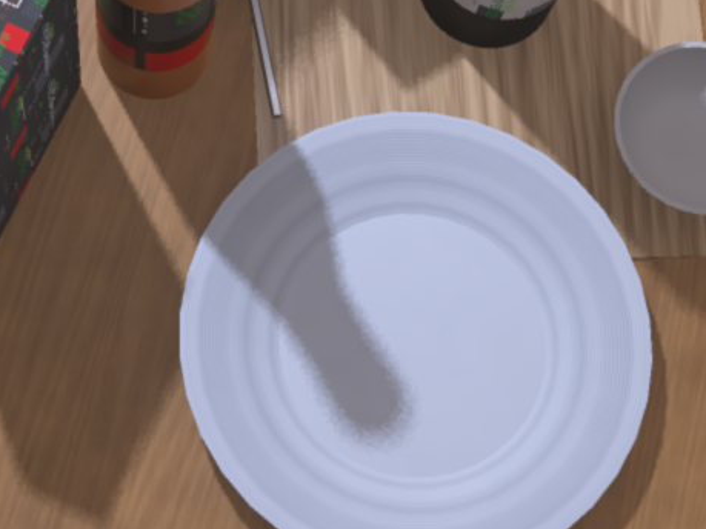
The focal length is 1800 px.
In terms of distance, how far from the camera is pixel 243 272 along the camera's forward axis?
91.1 cm

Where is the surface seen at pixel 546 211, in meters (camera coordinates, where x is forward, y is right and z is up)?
(0.939, 0.101, 0.028)

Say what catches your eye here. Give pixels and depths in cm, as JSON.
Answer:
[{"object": "hex key", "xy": [259, 36], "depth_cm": 95.3}, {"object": "plate", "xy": [416, 345], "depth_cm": 92.1}, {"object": "bowl", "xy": [703, 128], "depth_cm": 97.3}]

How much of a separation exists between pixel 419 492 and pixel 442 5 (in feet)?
0.84

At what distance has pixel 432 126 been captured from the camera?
93.9 centimetres

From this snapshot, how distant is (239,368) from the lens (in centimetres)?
89.9

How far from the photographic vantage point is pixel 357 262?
92.9 cm

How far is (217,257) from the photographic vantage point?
35.71 inches

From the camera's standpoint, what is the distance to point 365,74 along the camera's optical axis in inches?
37.83

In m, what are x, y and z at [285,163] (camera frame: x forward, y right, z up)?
(0.924, -0.035, 0.052)

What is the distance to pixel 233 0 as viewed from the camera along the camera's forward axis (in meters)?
0.96

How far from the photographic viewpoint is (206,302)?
0.90 metres
